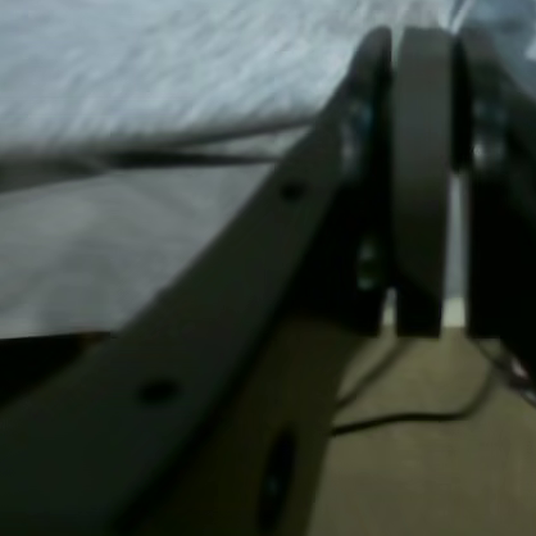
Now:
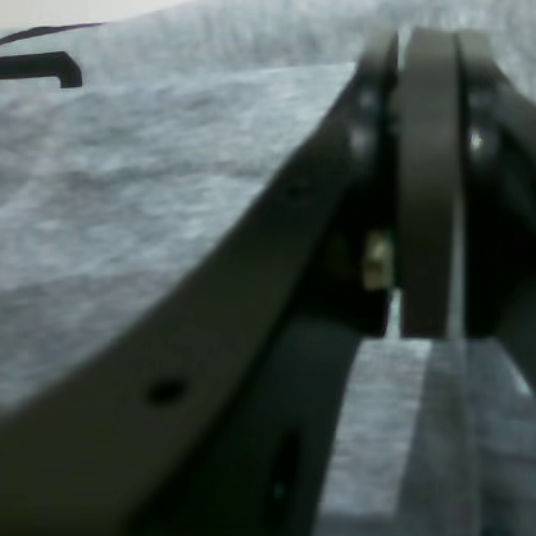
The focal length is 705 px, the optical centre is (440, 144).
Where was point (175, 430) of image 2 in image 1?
on the gripper
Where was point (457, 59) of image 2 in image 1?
on the gripper
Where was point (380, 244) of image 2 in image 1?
on the gripper
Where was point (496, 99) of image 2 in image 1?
on the gripper
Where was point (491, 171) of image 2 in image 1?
on the gripper
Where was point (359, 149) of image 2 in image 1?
on the gripper
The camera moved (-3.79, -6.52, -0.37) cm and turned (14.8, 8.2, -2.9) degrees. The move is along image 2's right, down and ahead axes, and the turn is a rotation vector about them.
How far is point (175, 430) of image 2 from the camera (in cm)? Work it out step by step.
Match in image 1: it moves with the camera, so can't triangulate
Depth ≈ 5.3 cm
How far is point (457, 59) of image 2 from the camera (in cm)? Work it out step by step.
Match in image 1: it moves with the camera, so can't triangulate
Depth ≈ 10.8 cm
